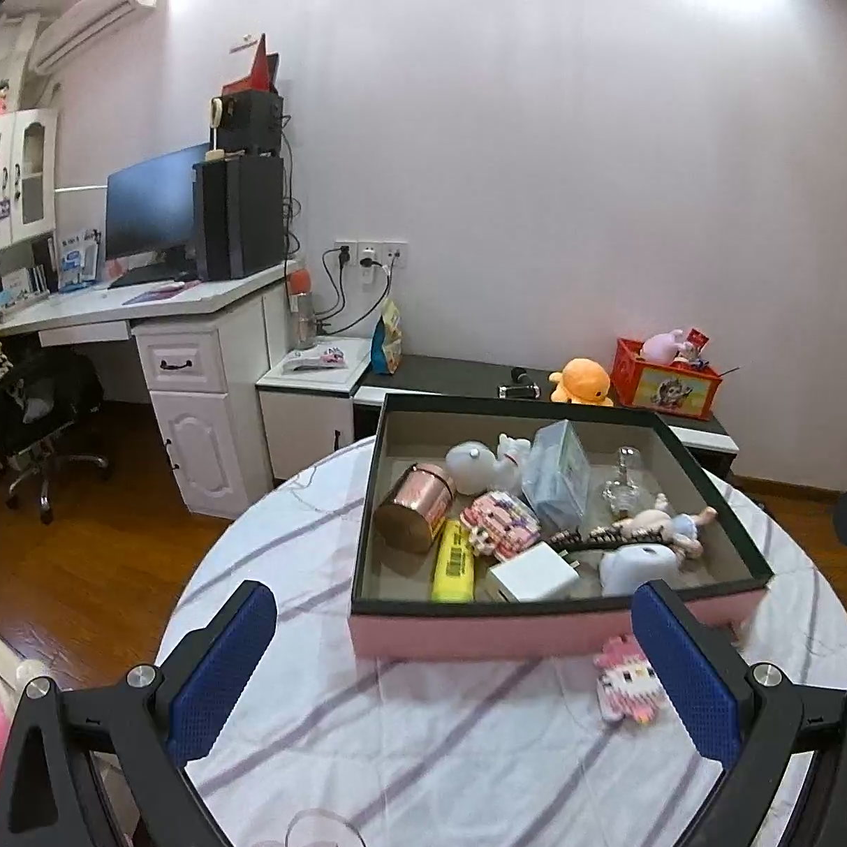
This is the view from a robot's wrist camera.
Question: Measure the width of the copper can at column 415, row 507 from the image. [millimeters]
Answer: 42 mm

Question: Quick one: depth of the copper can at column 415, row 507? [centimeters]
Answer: 28.3 cm

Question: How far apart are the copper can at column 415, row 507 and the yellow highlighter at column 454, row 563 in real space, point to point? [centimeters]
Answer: 4.5 cm

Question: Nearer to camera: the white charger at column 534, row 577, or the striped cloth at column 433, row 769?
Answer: the striped cloth

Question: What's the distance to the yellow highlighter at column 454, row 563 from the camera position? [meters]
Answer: 0.280 m

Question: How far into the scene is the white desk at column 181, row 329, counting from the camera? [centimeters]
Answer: 89.1 cm

